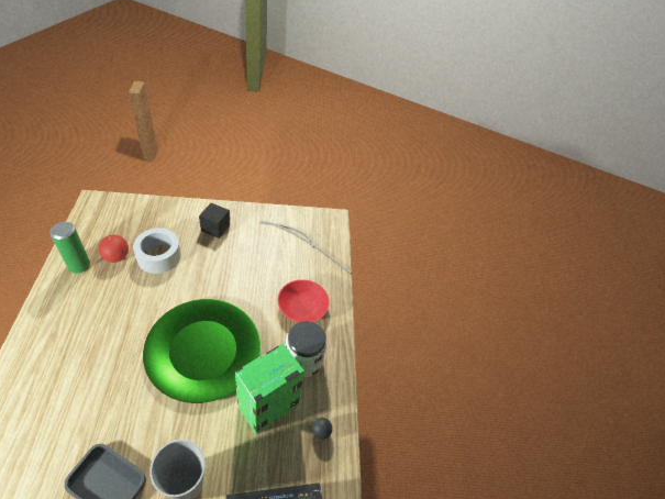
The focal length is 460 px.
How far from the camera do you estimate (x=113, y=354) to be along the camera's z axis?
3.083ft

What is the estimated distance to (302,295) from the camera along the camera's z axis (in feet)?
3.611

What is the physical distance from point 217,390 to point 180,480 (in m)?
0.175

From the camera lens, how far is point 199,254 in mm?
1146

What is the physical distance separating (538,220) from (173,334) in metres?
2.031

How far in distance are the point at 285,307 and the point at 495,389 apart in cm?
108.1

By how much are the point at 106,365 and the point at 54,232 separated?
1.048 feet

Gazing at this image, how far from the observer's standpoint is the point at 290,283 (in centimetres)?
109.0

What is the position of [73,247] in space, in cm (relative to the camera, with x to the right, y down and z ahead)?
(-59.3, -0.4, 99.5)

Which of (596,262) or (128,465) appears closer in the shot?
(128,465)

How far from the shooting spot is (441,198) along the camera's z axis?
2.454 m

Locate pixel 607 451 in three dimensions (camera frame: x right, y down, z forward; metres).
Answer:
(0.946, 0.701, 1.681)

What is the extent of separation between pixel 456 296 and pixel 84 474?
5.282ft

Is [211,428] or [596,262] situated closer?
[211,428]

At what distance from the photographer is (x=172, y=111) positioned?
269.1 cm

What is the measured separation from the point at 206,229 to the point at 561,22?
218.8 centimetres

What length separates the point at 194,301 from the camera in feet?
3.394

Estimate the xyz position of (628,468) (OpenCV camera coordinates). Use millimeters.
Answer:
(996, 745, 1651)

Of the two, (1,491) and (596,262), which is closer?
(1,491)

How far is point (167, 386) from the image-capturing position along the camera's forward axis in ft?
2.949

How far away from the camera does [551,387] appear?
181.4 cm
